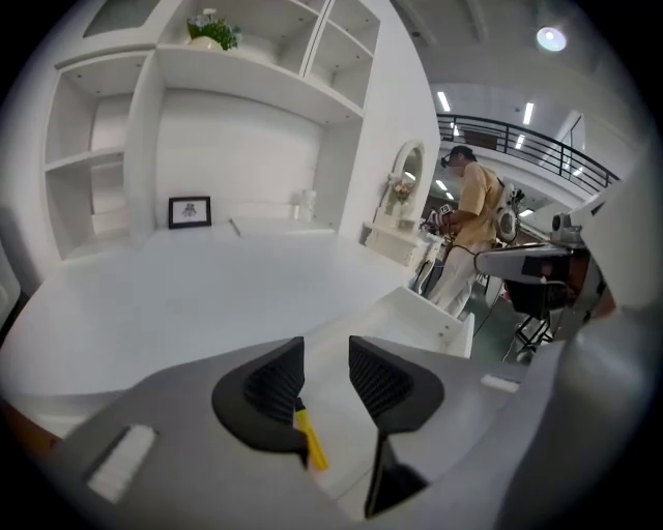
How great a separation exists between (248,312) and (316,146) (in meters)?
0.793

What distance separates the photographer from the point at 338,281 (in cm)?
33.0

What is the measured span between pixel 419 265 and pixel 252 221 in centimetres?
118.3

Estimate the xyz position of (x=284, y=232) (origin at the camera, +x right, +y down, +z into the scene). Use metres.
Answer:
(-0.156, -0.108, 0.535)

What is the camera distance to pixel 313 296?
26.7 centimetres

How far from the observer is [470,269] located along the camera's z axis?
83.7 centimetres

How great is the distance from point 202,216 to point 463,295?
1.742 metres

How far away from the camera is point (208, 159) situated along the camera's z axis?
420 millimetres

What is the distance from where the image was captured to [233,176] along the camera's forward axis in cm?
50.8

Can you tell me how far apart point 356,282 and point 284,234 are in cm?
32.3

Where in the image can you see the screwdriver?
(316, 450)

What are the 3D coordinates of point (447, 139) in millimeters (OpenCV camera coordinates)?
(3285, -3450, 3048)

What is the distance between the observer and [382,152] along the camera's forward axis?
3.204ft

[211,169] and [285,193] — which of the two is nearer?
[211,169]

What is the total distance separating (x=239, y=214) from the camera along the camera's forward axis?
58.2 centimetres

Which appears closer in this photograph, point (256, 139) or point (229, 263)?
point (229, 263)

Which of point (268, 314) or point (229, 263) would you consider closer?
point (268, 314)

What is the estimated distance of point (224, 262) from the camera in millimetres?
300
